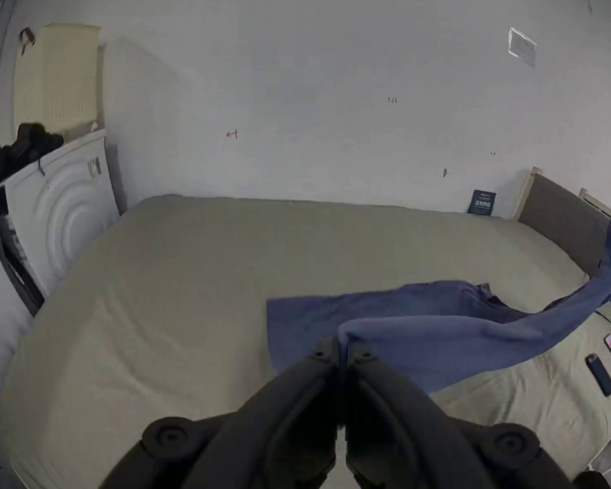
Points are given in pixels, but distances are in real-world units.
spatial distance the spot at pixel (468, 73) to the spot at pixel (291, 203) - 98.7 cm
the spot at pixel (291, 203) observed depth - 99.2 cm
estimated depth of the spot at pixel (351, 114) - 86.6 cm
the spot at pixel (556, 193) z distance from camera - 73.5 cm
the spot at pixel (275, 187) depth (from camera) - 104.0 cm
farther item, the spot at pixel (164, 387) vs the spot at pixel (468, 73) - the spot at pixel (468, 73)
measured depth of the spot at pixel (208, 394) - 33.8 cm
